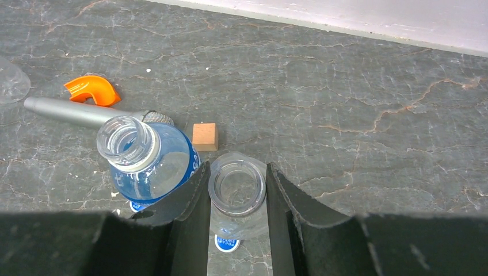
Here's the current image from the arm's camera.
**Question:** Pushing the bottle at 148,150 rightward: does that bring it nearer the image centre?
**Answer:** yes

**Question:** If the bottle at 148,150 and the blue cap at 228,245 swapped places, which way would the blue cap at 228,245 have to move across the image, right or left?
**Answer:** left

